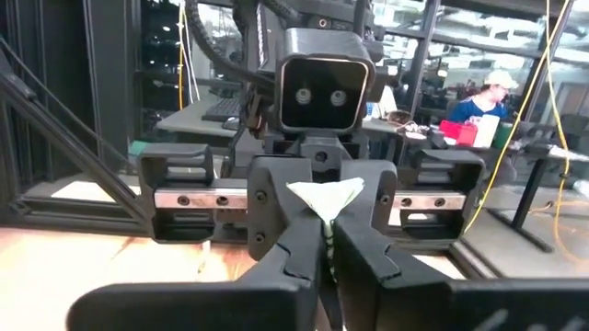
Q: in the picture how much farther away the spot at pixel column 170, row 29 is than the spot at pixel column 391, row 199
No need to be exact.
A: approximately 2.8 m
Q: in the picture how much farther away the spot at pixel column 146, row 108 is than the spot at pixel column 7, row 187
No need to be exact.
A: approximately 2.6 m
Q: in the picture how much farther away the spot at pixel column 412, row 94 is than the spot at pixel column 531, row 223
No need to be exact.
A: approximately 0.5 m
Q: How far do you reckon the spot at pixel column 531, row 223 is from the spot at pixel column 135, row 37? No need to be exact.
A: approximately 4.2 m
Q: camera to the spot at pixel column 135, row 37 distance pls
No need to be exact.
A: approximately 2.7 m
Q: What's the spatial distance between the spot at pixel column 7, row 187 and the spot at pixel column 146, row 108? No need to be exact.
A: approximately 2.9 m
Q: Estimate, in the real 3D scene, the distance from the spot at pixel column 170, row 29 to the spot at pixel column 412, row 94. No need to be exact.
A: approximately 2.7 m
